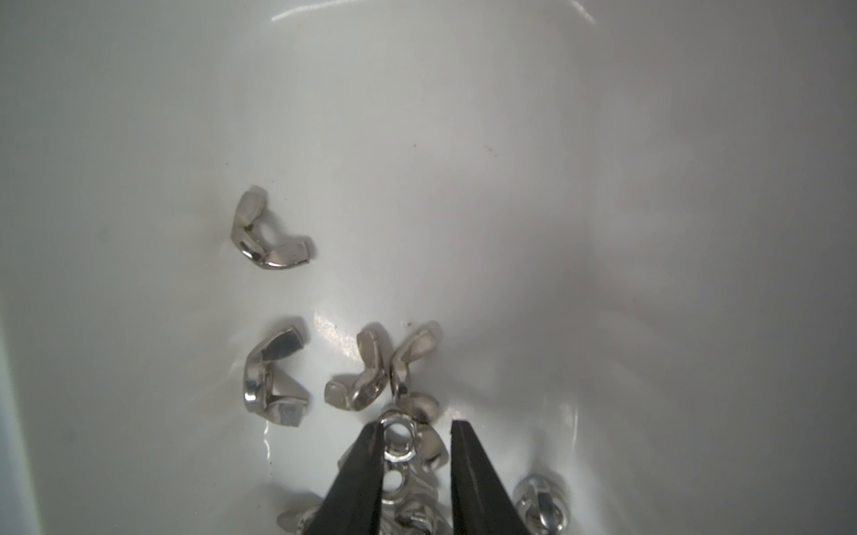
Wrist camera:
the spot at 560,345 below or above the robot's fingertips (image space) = Above.
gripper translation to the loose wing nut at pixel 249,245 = 6.6 cm left; 4.4 cm up; 4.3 cm forward.
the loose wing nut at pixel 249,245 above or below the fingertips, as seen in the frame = Above.
